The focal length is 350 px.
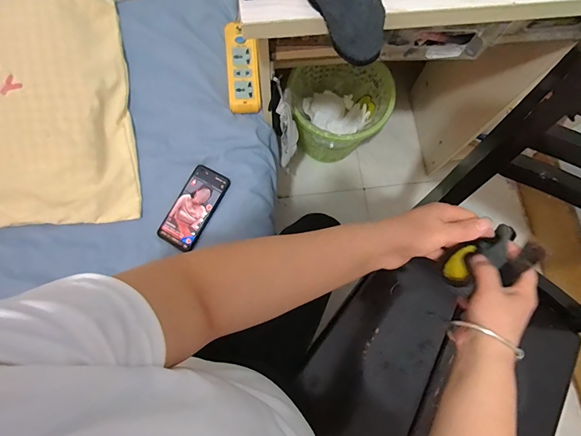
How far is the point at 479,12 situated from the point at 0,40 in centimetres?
77.8

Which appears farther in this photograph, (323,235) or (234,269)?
(323,235)

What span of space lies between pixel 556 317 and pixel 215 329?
620 mm

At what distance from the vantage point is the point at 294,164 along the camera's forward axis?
1.111 metres

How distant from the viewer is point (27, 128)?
595mm

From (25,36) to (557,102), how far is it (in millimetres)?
794

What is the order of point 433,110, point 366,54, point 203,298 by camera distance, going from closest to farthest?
point 203,298 < point 366,54 < point 433,110

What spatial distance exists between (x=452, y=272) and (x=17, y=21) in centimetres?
81.4

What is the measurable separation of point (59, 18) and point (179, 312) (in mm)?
634

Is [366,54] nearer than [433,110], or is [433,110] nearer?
[366,54]

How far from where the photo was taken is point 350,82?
3.333ft

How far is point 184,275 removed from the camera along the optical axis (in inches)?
11.76

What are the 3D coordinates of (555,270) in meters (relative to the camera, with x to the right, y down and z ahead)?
(0.757, 0.150, 1.005)

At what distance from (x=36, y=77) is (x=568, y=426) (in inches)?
59.02

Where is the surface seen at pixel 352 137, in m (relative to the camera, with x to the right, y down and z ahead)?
(0.155, -0.201, 0.873)

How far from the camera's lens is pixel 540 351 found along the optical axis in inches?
24.60

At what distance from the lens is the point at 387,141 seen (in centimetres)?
116.3

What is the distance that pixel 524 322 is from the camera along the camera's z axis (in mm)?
359

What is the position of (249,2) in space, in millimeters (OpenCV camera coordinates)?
(-47, -242, 392)

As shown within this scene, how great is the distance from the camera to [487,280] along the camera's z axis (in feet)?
1.221

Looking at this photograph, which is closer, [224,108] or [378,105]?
[224,108]

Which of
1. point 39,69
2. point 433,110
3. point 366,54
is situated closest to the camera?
point 366,54

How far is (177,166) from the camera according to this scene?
0.655m
